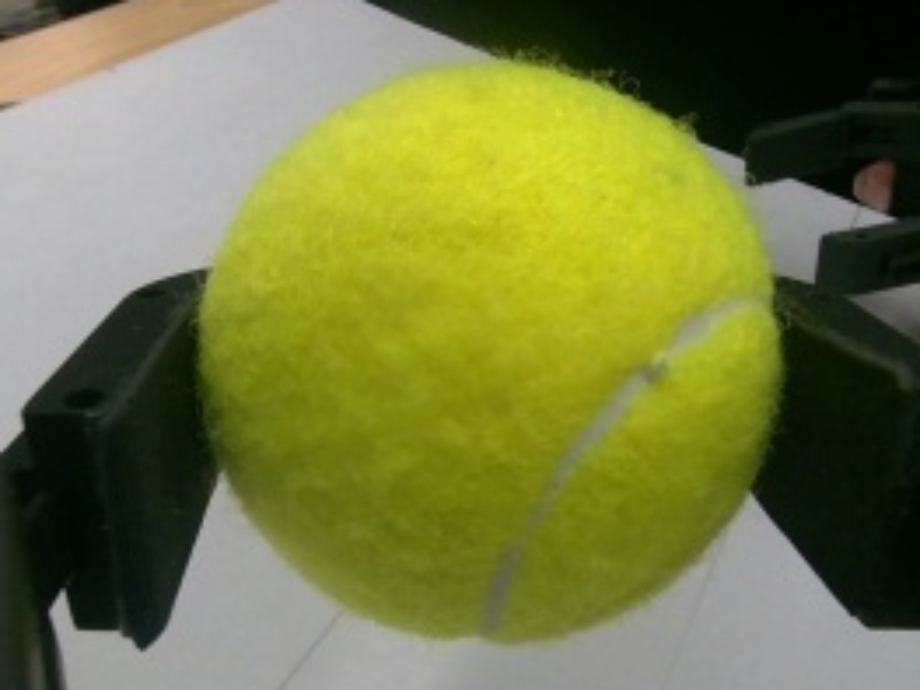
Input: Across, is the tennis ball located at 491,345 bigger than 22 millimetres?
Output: yes
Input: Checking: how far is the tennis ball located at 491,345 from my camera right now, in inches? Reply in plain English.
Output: The range from the camera to the tennis ball located at 491,345 is 2.3 inches.
